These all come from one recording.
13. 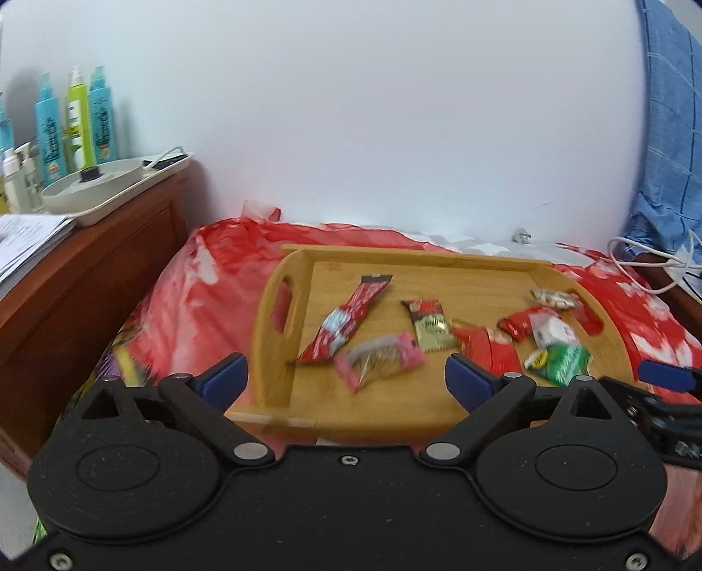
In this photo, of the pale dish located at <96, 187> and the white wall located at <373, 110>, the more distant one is the white wall.
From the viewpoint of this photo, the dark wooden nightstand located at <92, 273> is 27.3 cm away.
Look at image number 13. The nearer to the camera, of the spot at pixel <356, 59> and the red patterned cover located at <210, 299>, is the red patterned cover located at <210, 299>.
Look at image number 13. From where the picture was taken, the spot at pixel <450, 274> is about 39.5 cm away.
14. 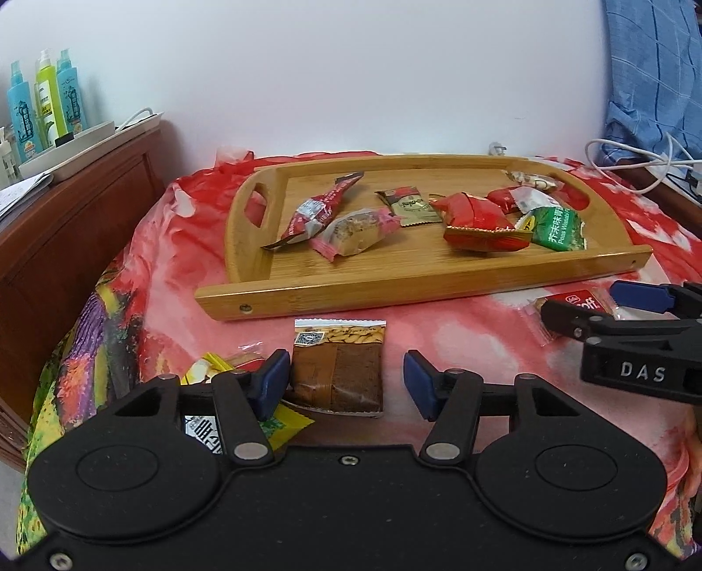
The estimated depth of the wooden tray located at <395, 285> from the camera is 19.3 cm.
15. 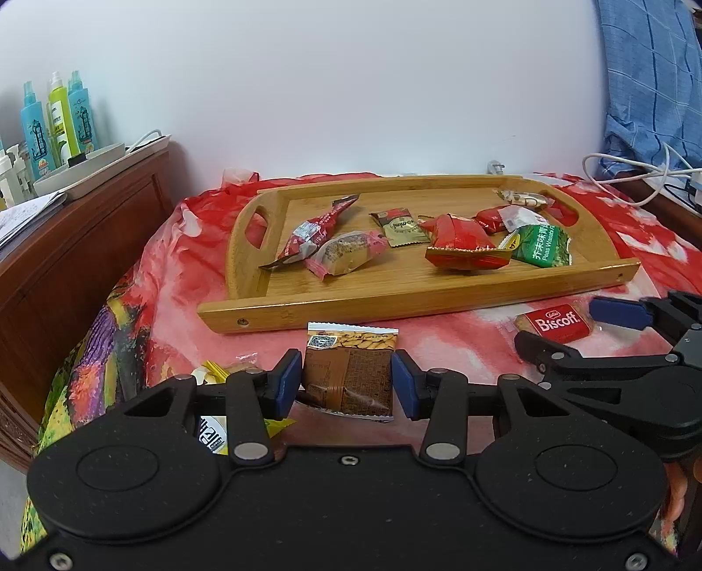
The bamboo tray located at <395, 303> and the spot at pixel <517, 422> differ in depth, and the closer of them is the spot at pixel <517, 422>.
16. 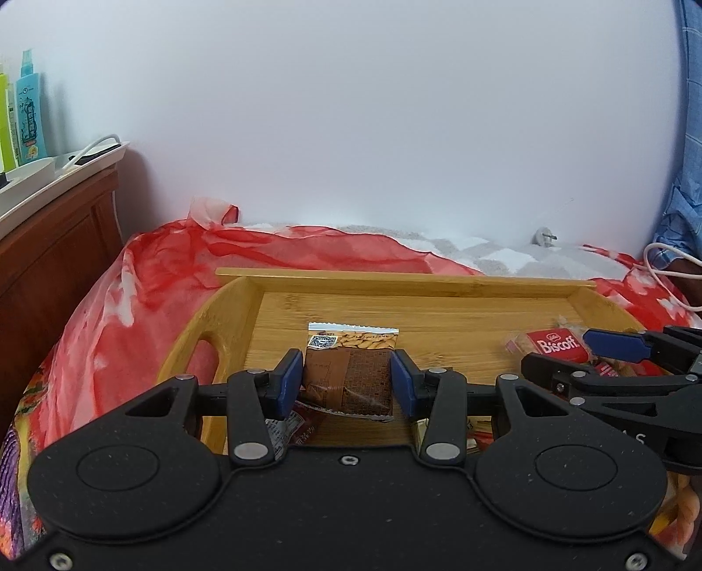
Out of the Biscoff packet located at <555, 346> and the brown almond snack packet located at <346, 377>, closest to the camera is the brown almond snack packet.
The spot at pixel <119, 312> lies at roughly 24.6 cm from the camera.
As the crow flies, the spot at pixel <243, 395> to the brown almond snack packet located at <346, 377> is 6.1 cm.
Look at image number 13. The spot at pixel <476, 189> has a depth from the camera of 55.9 cm.
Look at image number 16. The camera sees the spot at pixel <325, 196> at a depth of 43.7 cm.
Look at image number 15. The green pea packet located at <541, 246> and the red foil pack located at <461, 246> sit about 8.7 cm from each other.
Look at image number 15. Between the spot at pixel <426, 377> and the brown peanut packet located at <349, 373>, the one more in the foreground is the spot at pixel <426, 377>.
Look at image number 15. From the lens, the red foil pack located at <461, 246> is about 22.4 cm away.
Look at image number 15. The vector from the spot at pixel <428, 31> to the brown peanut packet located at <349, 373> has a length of 59.3 cm.
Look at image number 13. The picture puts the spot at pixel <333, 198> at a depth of 57.6 cm.
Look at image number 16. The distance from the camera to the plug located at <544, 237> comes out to 45.2 cm.
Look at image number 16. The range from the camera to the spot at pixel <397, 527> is 4.1 cm.
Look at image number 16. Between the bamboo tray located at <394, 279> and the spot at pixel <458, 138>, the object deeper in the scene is the spot at pixel <458, 138>.
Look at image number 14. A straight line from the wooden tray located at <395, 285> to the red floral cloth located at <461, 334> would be 4.9 cm long.
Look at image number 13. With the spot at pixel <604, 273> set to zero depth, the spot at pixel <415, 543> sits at -44.1 cm.
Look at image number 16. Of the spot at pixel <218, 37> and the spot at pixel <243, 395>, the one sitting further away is the spot at pixel <218, 37>.
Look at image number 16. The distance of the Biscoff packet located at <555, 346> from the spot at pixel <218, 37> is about 47.6 cm.
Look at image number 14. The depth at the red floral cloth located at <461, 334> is 18.5 cm.
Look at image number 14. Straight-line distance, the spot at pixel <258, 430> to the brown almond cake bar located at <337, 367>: 8.1 cm.
